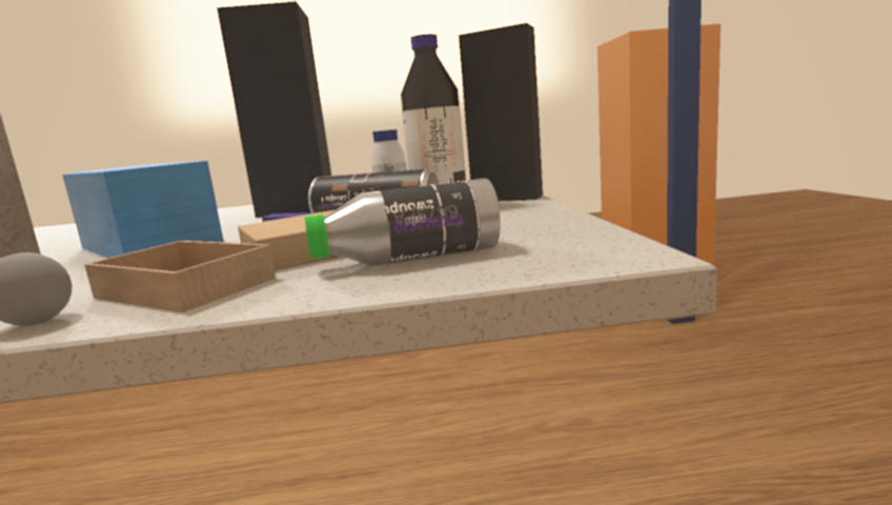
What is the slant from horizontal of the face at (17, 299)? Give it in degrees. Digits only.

88

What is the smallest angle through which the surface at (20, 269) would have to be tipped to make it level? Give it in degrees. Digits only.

47

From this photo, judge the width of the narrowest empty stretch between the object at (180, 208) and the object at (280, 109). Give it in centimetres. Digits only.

9.9

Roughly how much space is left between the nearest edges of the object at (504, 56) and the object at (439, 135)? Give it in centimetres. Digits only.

1.8

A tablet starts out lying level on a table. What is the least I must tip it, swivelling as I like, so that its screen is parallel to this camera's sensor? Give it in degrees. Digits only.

77

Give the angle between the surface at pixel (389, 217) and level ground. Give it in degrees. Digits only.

66

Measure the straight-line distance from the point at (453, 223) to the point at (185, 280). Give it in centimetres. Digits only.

16.9

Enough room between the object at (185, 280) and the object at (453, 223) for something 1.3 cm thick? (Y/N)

Y

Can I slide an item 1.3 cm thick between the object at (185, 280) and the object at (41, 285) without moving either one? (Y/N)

Y

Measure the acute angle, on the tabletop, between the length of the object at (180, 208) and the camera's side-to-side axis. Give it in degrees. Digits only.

43

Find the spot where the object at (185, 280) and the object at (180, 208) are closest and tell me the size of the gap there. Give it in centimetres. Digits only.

8.5

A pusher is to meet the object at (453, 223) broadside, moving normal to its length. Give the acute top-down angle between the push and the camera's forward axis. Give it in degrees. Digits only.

14

